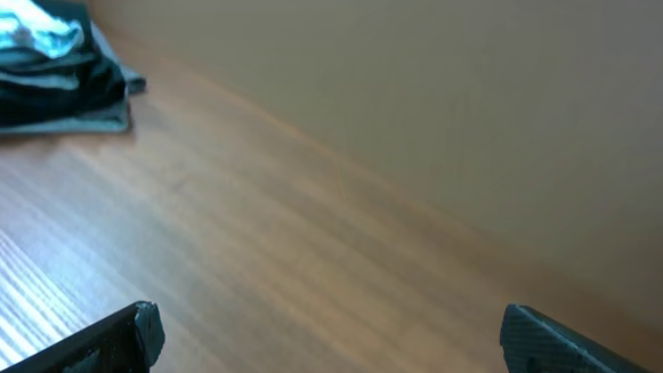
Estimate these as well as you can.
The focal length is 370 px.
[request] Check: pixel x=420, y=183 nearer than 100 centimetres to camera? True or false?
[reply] True.
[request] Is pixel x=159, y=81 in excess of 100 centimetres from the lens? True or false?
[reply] False.
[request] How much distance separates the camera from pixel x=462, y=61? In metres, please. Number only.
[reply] 0.567
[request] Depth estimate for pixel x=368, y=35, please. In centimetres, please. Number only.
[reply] 62.2
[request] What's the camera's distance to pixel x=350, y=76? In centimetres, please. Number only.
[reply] 66.1
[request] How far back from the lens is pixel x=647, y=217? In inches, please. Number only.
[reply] 20.7
